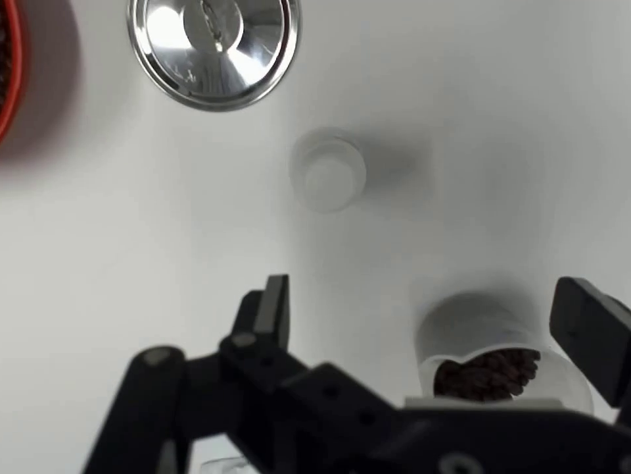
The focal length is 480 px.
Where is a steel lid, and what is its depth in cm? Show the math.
Pixel: (215, 45)
Endpoints: (137, 55), (292, 55)
Span in pixels = 292 − 137 = 155 px
Actual span ≈ 9.3 cm
Depth = focal length × actual span ÷ span in pixels = 480 × 9.3 ÷ 155 = 28.8 cm
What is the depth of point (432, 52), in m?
0.281
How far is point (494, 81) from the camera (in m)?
0.284
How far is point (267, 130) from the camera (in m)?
0.297
